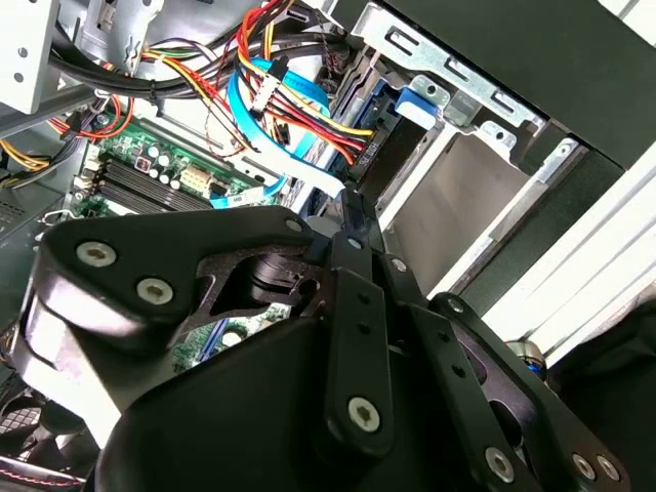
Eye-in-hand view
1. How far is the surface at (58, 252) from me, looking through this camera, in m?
0.068
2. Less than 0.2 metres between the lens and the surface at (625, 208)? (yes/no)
No
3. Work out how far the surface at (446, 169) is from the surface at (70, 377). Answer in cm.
28.3
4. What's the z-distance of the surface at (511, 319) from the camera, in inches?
16.9
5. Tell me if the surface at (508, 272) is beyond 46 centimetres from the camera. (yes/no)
No
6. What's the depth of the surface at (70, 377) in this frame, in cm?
7.1
